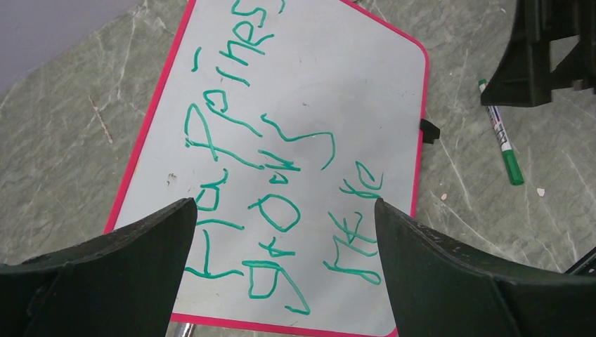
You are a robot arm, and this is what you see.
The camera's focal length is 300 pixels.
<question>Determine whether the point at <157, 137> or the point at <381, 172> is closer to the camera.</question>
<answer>the point at <157, 137></answer>
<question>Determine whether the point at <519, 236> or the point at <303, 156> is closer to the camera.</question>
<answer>the point at <303, 156></answer>
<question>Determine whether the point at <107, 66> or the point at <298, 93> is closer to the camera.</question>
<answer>the point at <298, 93></answer>
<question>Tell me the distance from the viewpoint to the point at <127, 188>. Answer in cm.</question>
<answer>~22.3cm</answer>
